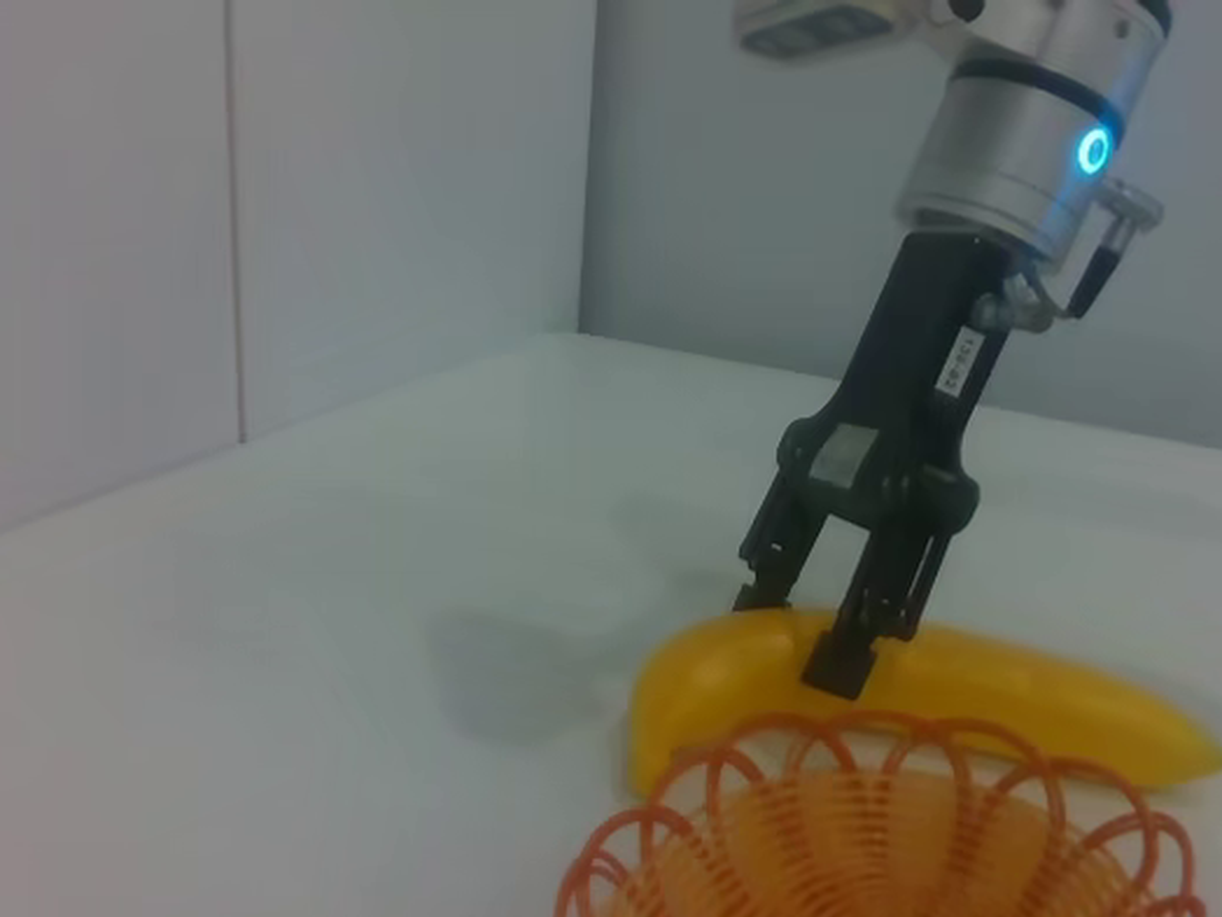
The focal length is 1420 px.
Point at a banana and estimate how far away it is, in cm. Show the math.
Position in the image: (1036, 687)
Edge pixels: (629, 705), (1158, 695)
Apparent size = √((1158 - 629)² + (705 - 695)²) = 529 px
True size ≈ 17.5 cm
Depth = focal length · true size / apparent size = 1420 · 17.5 / 529 = 47.0 cm
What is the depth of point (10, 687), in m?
0.47
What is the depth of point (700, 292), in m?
1.05
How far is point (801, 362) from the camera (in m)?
1.03
